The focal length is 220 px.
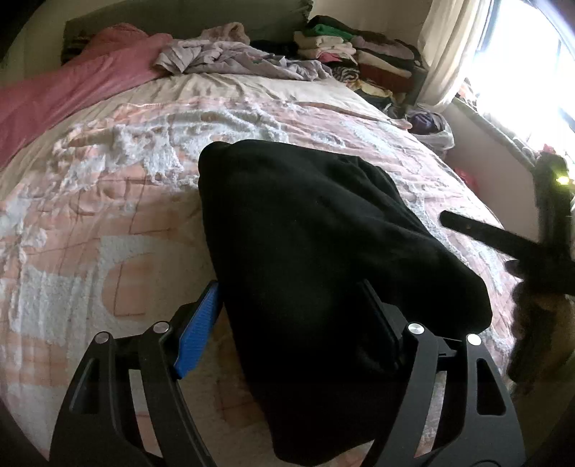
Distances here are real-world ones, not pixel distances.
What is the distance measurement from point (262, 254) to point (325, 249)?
0.034 m

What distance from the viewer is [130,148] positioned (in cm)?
24.0

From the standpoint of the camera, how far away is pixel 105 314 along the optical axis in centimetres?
11.3

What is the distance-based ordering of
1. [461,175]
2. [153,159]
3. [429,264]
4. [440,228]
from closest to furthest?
[429,264], [153,159], [440,228], [461,175]

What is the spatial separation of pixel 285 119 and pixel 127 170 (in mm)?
287

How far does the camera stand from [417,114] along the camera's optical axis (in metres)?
1.152

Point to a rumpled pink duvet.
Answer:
(72, 90)

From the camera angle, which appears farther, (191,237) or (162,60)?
(162,60)

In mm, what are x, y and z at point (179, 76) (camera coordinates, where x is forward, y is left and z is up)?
(567, 375, 532)

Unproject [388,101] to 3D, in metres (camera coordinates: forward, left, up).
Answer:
(1.328, -0.755, 0.955)

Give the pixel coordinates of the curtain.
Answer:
(449, 47)

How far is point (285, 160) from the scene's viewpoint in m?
0.157

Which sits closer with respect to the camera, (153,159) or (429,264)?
(429,264)

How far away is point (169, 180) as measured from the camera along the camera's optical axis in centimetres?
21.1

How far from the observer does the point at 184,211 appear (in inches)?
7.49

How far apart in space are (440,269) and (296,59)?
66.28 inches

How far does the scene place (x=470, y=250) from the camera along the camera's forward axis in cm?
23.8

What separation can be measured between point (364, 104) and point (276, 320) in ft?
2.627

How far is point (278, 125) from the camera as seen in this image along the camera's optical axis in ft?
1.129
